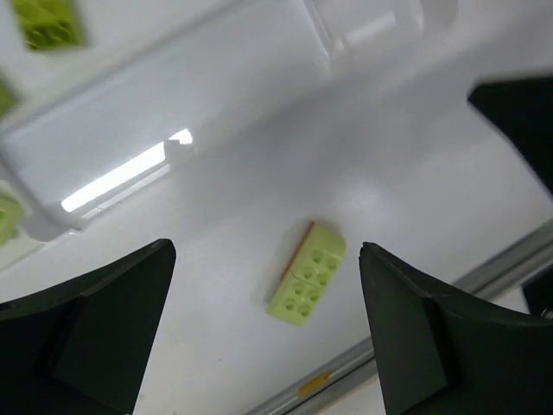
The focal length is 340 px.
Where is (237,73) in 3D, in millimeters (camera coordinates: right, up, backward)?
(-31, 107, -265)

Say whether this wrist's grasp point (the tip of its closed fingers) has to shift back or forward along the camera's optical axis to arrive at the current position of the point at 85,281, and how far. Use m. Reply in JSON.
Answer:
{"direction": "back", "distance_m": 0.056}

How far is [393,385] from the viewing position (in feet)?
0.35

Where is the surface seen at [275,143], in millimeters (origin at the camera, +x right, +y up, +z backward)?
(-1, 57, -286)

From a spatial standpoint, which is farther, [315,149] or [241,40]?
[315,149]

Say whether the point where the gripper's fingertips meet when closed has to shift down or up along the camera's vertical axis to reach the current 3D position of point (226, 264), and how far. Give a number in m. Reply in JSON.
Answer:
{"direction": "down", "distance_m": 0.032}

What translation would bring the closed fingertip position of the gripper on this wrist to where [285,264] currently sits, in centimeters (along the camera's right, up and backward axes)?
(1.4, -3.4, -16.6)

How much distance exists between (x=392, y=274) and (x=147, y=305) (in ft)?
0.28

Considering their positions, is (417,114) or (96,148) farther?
(417,114)

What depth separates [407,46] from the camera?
287 millimetres

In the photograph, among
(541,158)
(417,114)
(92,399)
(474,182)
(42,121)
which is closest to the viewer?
(92,399)

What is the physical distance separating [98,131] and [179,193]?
0.07 meters

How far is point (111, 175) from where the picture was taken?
0.867 feet

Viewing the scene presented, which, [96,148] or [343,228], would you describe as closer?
[96,148]

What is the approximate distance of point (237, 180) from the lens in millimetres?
288

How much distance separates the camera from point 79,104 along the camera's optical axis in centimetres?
24.8

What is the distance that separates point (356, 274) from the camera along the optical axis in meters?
0.33

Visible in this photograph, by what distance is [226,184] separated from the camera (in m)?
0.29

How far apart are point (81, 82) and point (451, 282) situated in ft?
1.27

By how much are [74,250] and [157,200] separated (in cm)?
7.9

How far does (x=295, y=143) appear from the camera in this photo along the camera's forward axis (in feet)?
0.95

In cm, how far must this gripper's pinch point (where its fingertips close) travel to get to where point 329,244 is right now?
15.4

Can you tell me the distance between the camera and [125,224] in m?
0.28

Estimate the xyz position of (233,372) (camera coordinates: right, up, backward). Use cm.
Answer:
(-4.2, -15.9, -33.3)

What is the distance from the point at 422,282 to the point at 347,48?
23.7 cm

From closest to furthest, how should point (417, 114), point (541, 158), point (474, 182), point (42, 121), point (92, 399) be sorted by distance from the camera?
point (92, 399) < point (541, 158) < point (42, 121) < point (417, 114) < point (474, 182)

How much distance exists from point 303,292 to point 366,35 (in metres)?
0.22
